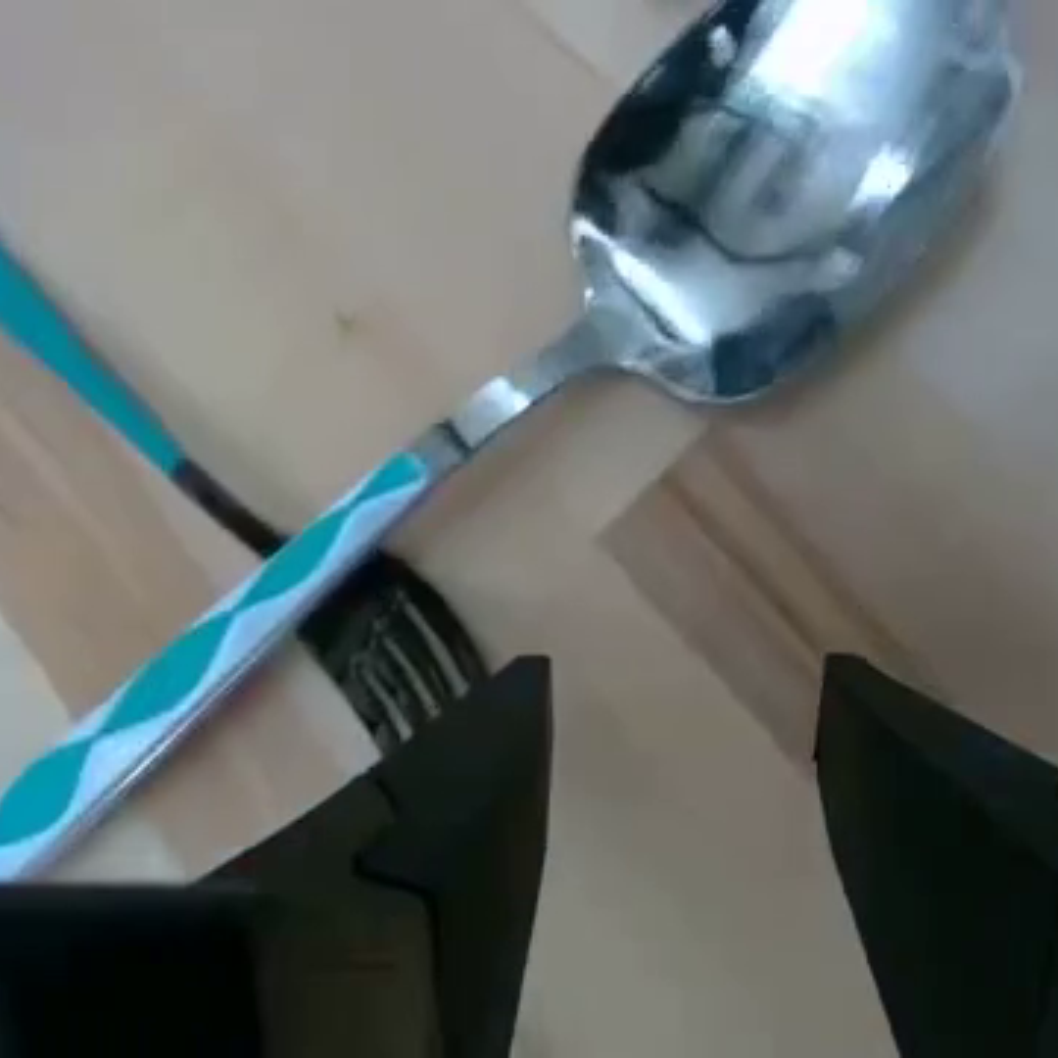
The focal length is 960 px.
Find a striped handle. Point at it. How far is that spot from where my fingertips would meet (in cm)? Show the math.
Where the fingertips would meet: pixel (694, 691), depth ≈ 10.9 cm
Striped handle: pixel (66, 792), depth ≈ 14.7 cm
Ahead = object depth − fingertip depth = 14.7 − 10.9 = 3.8 cm
Right of the fingertips ≈ -9.4 cm
Down from the fingertips ≈ 2.2 cm
Straight-line distance = √(ahead² + right² + down²) = √(3.8² + (-9.4)² + 2.2²) = 10.4 cm
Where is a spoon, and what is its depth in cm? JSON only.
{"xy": [792, 148], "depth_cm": 10.8}
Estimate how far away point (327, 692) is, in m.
0.144
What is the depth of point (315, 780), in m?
0.146
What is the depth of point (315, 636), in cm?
14.0
